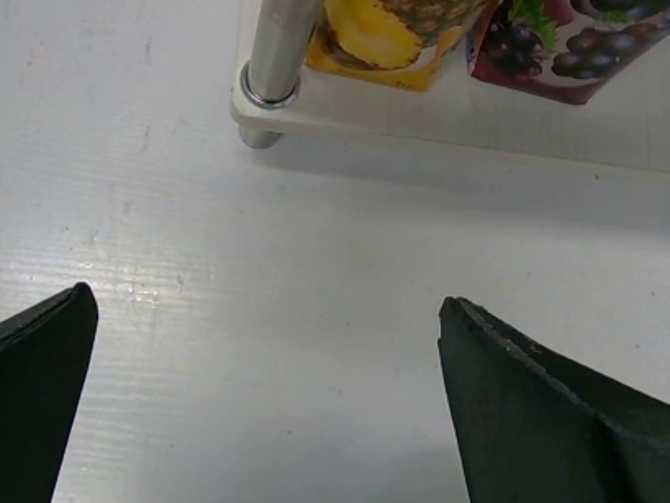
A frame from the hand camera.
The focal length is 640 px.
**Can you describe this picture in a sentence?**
Two black gripper fingers reach over a bare white surface, with a low white shelf at the top holding two fruit-printed packages beside a metal post.

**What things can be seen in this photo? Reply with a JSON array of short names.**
["white surface", "raised white shelf", "metal post", "carton with pineapple picture", "carton with dark grape picture", "black gripper fingers"]

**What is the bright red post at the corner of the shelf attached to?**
The post isn't red but silvery metal, and it is attached to the corner of the white shelf.

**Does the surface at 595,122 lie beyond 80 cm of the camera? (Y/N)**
N

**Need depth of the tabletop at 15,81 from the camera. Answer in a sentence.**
The camera's distance to the tabletop at 15,81 comes out to 35.9 cm.

